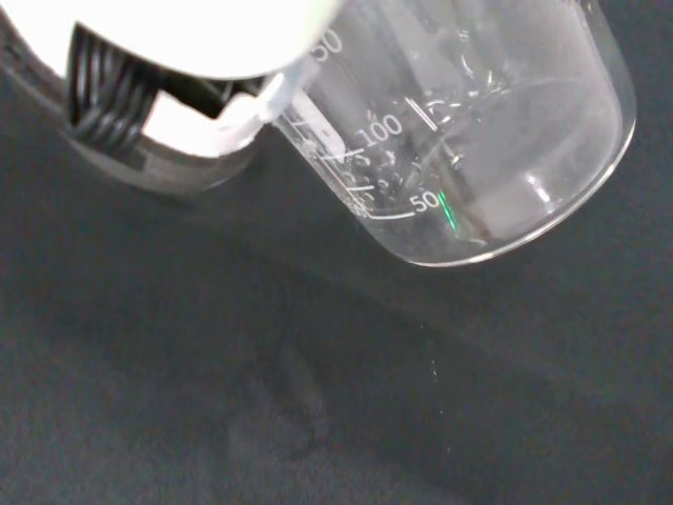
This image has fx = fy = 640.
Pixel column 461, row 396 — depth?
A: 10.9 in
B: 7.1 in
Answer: A
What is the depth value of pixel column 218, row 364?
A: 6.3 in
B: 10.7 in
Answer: B
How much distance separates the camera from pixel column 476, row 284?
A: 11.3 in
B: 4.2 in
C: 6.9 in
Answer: A
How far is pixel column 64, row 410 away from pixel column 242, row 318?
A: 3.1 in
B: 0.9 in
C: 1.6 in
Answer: A
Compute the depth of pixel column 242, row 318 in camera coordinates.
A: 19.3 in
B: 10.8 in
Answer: B
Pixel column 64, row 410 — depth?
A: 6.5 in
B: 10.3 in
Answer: B
